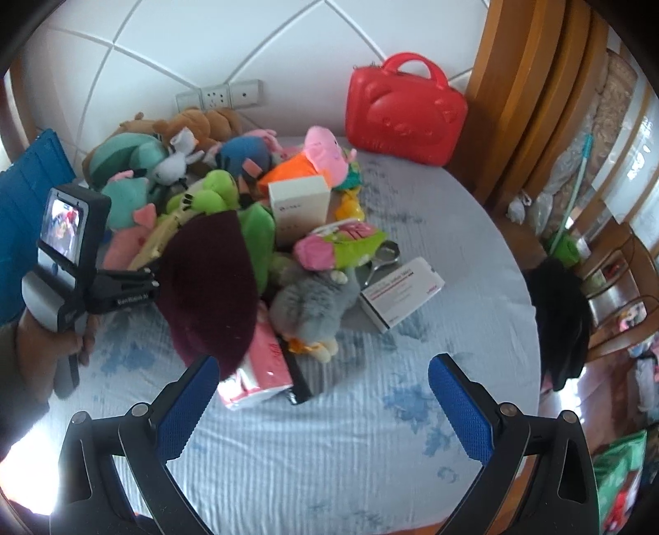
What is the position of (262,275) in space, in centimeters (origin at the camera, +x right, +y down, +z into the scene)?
(-8.1, -0.8, 32.7)

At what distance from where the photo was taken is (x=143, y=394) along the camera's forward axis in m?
0.283

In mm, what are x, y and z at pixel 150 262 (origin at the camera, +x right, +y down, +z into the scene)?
(-205, -22, 249)

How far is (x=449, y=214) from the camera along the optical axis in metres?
0.514

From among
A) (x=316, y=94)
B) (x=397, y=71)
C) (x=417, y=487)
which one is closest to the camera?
(x=417, y=487)

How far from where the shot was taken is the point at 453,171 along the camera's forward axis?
0.716 metres

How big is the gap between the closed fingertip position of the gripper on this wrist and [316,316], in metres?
0.149

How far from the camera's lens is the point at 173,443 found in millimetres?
62

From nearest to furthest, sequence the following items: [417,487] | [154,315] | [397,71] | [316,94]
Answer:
1. [417,487]
2. [154,315]
3. [397,71]
4. [316,94]

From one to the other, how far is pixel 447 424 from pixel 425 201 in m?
0.460

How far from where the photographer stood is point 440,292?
403 millimetres

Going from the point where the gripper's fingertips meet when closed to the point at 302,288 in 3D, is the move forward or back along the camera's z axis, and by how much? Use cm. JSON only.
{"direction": "forward", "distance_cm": 16.5}

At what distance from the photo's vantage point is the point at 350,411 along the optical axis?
30.1 cm

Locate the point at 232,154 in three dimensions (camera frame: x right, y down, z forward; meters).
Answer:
(-0.175, -0.242, 0.422)

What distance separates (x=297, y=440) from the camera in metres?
0.278

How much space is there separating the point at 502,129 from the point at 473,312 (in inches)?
24.15

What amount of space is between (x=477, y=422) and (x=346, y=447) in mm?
270

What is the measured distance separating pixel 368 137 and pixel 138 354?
0.682 meters

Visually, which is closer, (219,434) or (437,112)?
(219,434)

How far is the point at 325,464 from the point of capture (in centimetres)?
26.2

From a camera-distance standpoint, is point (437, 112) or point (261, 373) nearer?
point (261, 373)

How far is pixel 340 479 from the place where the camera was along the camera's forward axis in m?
0.251

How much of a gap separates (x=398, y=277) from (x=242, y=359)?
262 mm

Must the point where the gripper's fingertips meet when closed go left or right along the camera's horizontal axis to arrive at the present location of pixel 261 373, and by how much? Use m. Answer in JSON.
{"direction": "left", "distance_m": 0.066}

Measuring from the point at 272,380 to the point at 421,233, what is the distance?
1.271 ft

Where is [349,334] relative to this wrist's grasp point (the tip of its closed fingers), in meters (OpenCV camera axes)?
(0.036, 0.040, 0.229)

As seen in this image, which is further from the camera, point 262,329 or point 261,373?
point 262,329
